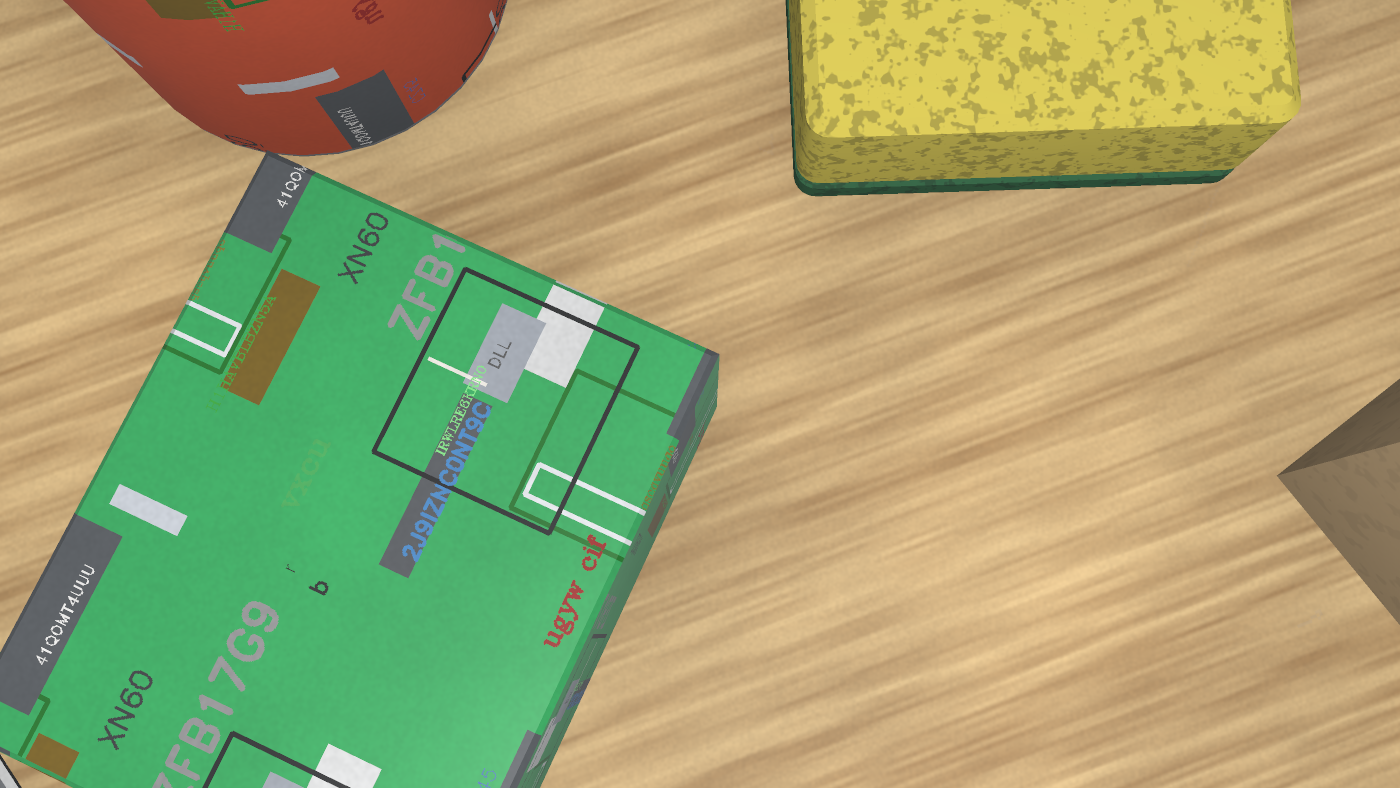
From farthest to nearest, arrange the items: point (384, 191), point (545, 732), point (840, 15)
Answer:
point (384, 191)
point (840, 15)
point (545, 732)

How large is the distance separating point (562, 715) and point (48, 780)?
0.086 m

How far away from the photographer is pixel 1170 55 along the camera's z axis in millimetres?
206

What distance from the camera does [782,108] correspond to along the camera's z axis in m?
0.237

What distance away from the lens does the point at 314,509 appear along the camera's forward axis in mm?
181

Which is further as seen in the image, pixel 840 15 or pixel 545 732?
pixel 840 15

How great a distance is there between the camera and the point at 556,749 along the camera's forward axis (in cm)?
21.6

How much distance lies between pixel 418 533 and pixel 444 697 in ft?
0.068

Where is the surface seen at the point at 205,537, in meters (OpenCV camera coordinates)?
(-0.062, 0.018, 0.180)

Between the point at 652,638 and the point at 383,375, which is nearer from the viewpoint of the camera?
the point at 383,375

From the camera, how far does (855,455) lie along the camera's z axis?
0.228 meters

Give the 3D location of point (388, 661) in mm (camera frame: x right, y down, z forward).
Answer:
(-39, 33, 177)

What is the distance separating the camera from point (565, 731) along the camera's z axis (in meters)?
0.218

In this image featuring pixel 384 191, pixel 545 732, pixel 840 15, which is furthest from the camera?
pixel 384 191

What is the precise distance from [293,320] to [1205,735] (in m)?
0.149

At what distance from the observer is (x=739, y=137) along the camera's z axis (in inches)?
9.32

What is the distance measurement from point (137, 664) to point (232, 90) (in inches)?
3.21

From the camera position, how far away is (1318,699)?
0.221m

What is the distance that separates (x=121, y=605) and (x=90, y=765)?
20 millimetres

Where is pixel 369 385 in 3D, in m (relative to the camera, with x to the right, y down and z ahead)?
(-0.042, -0.001, 0.183)

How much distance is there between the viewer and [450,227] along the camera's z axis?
23.4 centimetres

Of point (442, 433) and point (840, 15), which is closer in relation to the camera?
point (442, 433)
